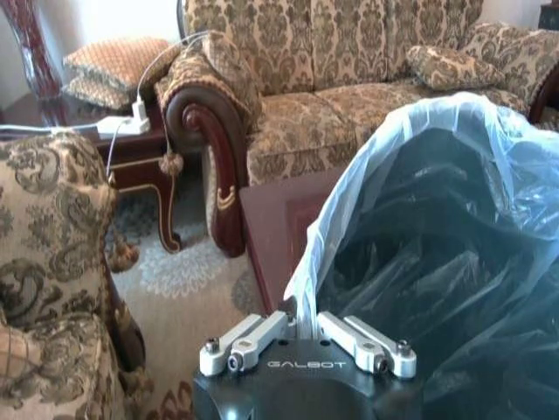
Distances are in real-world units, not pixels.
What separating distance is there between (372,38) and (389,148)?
1862 millimetres

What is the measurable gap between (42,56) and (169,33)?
66.5 cm

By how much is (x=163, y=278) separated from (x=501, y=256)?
4.451ft

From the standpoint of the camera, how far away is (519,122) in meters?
0.226

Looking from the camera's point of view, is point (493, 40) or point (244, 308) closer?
point (244, 308)

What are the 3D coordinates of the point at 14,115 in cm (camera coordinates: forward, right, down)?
(142.2, -134.8, -36.5)

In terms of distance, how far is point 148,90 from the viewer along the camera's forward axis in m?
1.357

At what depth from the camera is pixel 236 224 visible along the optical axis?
4.440 ft

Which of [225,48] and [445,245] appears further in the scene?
[225,48]

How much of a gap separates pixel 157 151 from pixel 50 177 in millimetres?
626

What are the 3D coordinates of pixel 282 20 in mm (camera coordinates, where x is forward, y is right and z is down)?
(1675, -4, -848)

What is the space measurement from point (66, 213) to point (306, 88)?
1435mm

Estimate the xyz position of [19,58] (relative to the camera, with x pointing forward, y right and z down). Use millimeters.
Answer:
(1627, -1510, -661)

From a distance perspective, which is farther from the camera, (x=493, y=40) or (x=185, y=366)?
(x=493, y=40)

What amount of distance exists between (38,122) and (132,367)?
1.072 meters

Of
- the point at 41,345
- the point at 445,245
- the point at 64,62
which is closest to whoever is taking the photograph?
the point at 445,245

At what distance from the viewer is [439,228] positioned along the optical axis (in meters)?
0.276

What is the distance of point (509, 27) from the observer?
5.930ft

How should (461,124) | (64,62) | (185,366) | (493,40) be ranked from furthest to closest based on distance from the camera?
(493,40) → (64,62) → (185,366) → (461,124)

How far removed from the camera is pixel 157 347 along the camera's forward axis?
1.122 metres

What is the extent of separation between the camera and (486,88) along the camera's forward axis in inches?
64.89

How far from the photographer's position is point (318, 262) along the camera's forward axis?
8.02 inches

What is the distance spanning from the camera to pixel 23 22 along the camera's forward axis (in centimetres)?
144.0
